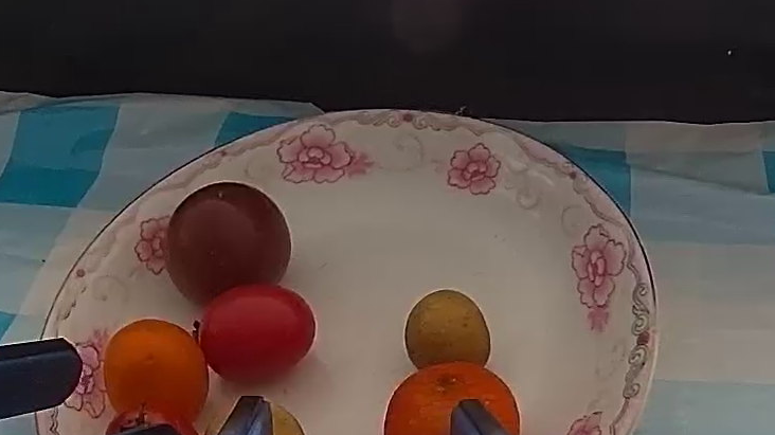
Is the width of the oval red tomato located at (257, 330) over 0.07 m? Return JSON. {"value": false}
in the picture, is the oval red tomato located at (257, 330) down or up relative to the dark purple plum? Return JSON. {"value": "down"}
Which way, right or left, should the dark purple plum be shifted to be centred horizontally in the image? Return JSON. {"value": "right"}
